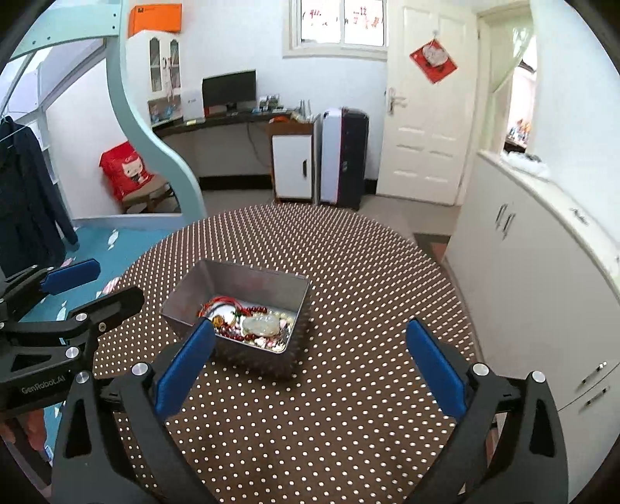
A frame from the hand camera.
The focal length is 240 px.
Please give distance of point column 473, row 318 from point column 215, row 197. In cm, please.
233.4
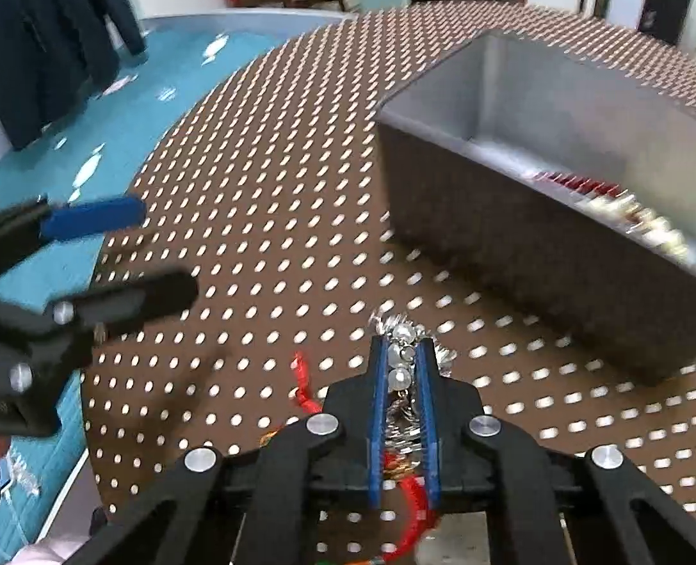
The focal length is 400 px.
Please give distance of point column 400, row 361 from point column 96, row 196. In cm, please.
80.1
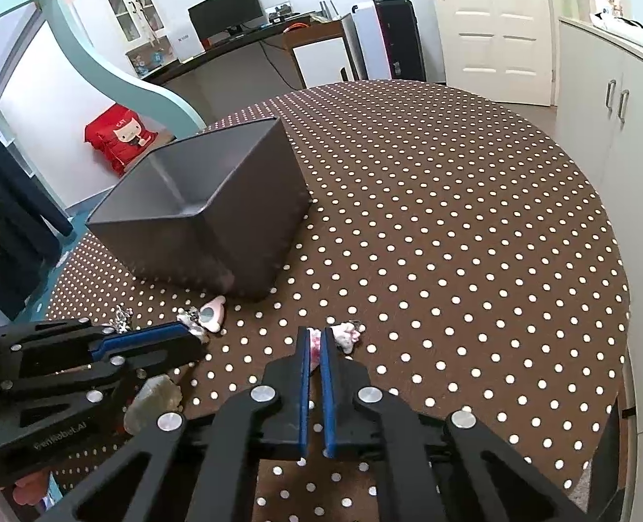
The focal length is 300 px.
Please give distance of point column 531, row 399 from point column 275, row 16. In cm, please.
215.1
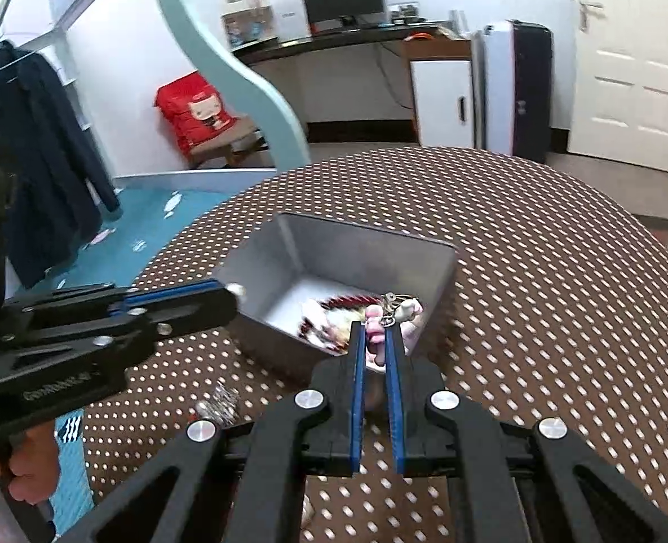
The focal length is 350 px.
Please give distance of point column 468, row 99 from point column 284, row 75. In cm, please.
145.4
